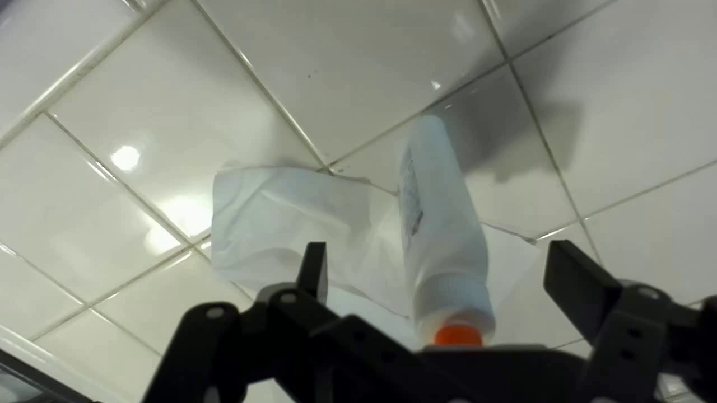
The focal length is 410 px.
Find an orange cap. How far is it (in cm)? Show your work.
Location: (454, 333)
Endpoints: (435, 333), (480, 335)
Size in pixels = sqrt((480 - 435)**2 + (335 - 333)**2) = 45 px
Actual size ~ 1.4 cm
Depth = focal length * actual size / size in pixels = 410 * 1.4 / 45 = 12.8 cm
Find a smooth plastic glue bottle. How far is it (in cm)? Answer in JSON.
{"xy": [444, 239], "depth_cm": 15.2}
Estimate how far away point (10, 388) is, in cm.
41.3
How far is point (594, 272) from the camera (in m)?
0.130
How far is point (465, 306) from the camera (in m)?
0.132
